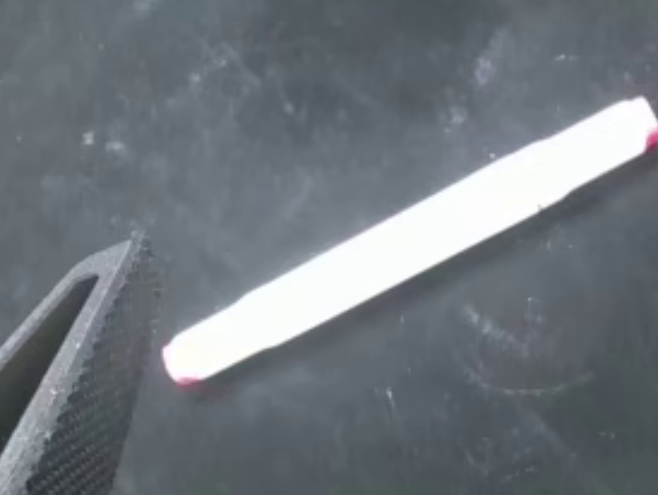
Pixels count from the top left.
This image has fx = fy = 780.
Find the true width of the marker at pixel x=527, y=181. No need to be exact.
Roughly 2 cm.
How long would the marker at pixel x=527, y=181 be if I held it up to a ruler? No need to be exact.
Roughly 16 cm.
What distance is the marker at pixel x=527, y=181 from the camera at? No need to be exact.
Roughly 21 cm.
